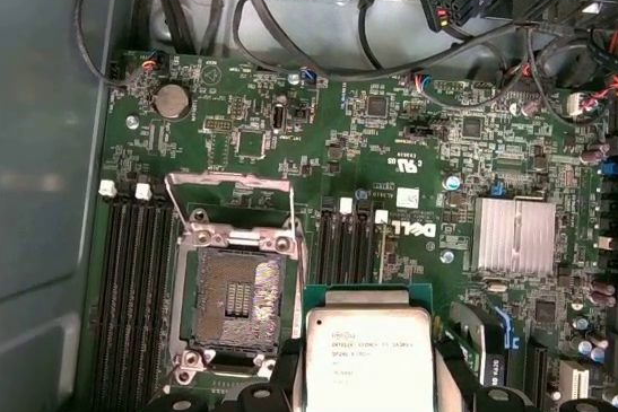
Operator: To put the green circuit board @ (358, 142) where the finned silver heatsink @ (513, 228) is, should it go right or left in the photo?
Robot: right
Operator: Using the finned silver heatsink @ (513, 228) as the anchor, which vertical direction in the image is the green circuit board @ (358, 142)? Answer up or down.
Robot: up
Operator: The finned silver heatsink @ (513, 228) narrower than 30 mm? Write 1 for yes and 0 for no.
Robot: 0
